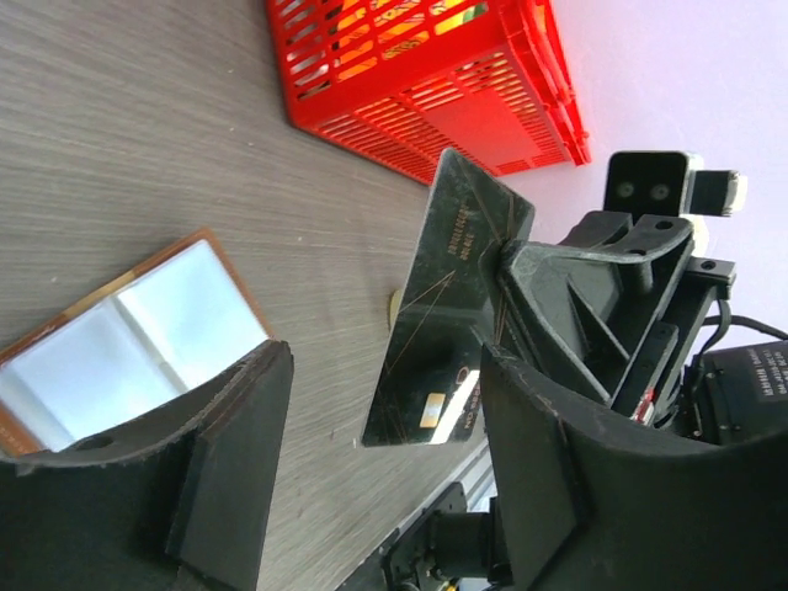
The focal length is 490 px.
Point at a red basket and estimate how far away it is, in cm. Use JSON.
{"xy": [398, 80], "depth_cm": 40.1}
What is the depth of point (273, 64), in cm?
46.7
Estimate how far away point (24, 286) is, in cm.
23.1
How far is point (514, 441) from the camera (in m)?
0.11
